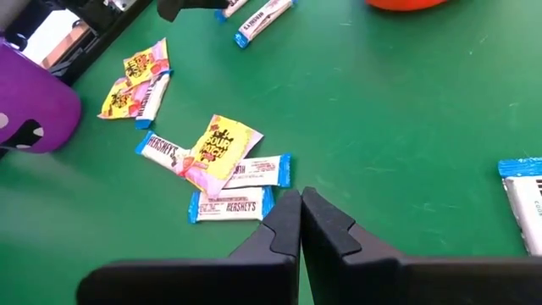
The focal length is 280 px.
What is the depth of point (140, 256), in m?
0.29
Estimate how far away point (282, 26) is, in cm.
33.9
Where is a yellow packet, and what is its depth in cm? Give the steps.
Location: (147, 63)
Edge pixels: (126, 75), (167, 53)
Size in pixels = sqrt((167 - 126)**2 + (75 - 53)**2) = 47 px
True size ~ 7.4 cm
Depth = focal length * true size / size in pixels = 280 * 7.4 / 47 = 44.1 cm
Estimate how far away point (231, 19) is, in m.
0.38
